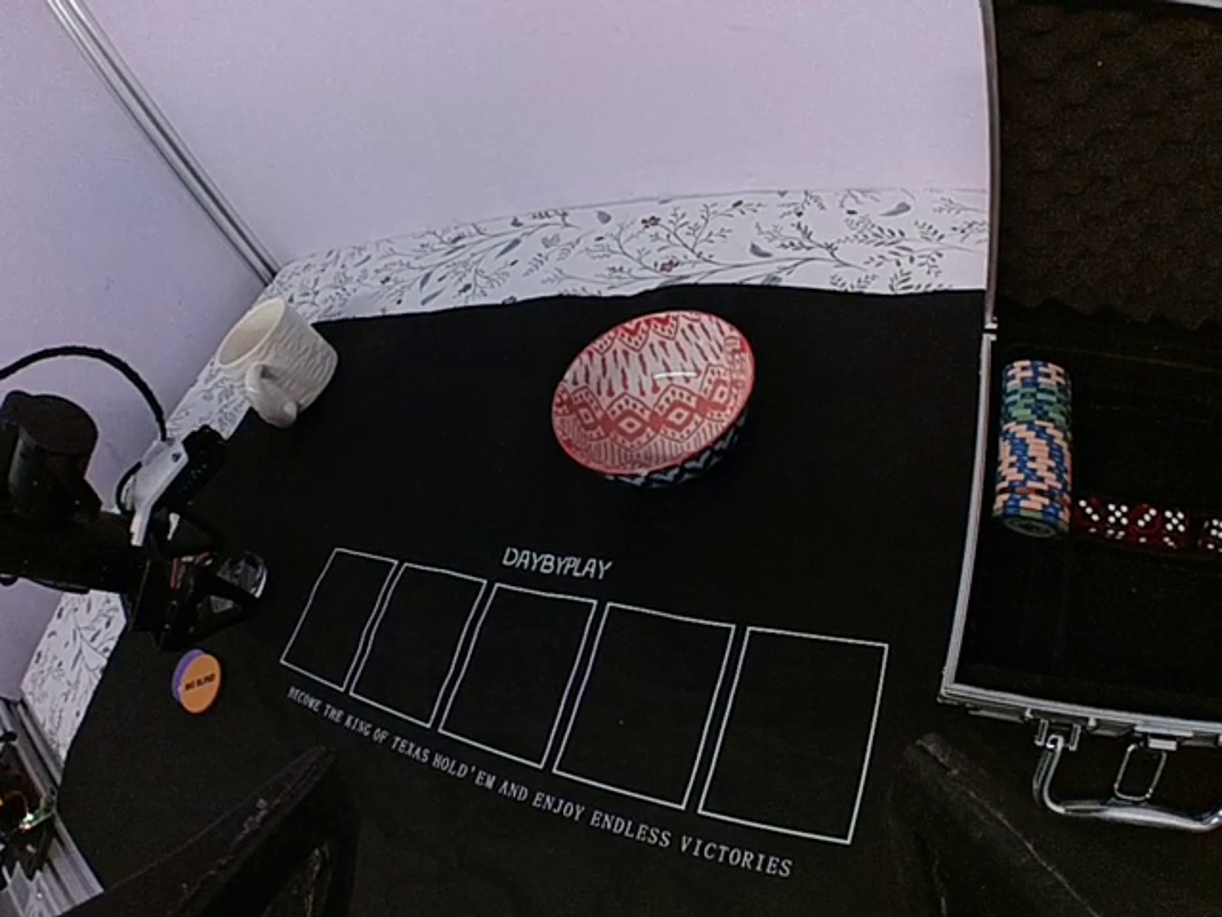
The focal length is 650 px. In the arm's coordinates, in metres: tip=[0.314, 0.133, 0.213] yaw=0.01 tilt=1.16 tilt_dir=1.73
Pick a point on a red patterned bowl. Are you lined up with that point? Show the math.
Red patterned bowl: pixel (652, 402)
Where the gripper would land if it went straight down: (780, 854)
Error right in the picture ≈ -0.039 m
Error up in the picture ≈ 0.264 m
Picture right, in the arm's axes = (cos(yaw), sin(yaw)) = (cos(0.01), sin(0.01)) = (1.000, 0.010)
Picture up, in the arm's axes = (-sin(yaw), cos(yaw)) = (-0.010, 1.000)
Move = error right × picture right + error up × picture up = -0.039 × (1.000, 0.010) + 0.264 × (-0.010, 1.000) = (-0.042, 0.264) m
Target = tip + move = (0.314, 0.133) + (-0.042, 0.264) = (0.272, 0.397) m
Length of the move = √((-0.042)² + 0.264²) = 0.267 m
Lined up (within 0.02 m)? 0.267 ≥ 0.02, so no
